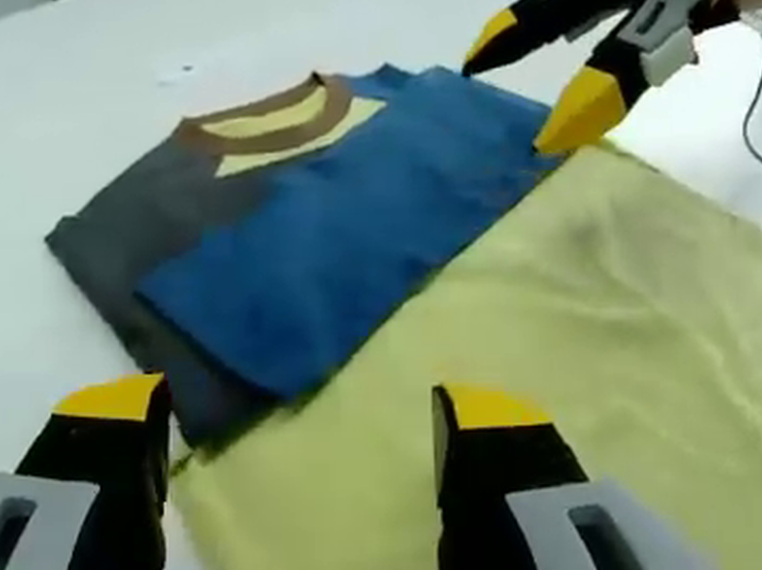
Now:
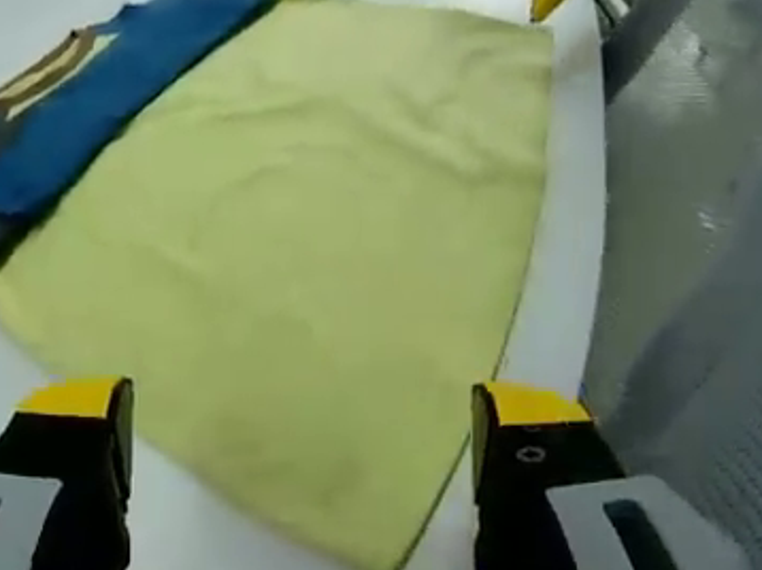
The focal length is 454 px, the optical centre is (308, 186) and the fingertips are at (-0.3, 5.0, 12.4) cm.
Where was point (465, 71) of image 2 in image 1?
out of view
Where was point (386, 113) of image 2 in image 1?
[719, 362]
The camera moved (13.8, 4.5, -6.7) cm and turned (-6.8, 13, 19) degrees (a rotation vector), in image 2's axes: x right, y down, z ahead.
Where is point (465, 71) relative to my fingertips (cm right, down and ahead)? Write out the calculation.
In image 1: out of view, so can't triangulate
Estimated depth ≈ 28.4 cm
Right of the camera ≈ 10.5 cm
Down from the camera ≈ -7.7 cm
Offset = (right, down, depth) − fingertips = (10.5, -7.7, 28.4) − (-0.3, 5.0, 12.4) = (10.8, -12.7, 16.0) cm
Between the fingers? no
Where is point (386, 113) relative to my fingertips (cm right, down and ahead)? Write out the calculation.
In image 1: (719, 362)
Lens distortion: too large to triangulate
Estimated depth ≈ 26.0 cm
Right of the camera = (x − centre x) × depth / focal length = (386 − 308) × 26.0 / 454 = 4.5 cm
Down from the camera = (y − centre y) × depth / focal length = (113 − 186) × 26.0 / 454 = -4.2 cm
Offset = (right, down, depth) − fingertips = (4.5, -4.2, 26.0) − (-0.3, 5.0, 12.4) = (4.8, -9.2, 13.6) cm
Between the fingers? no
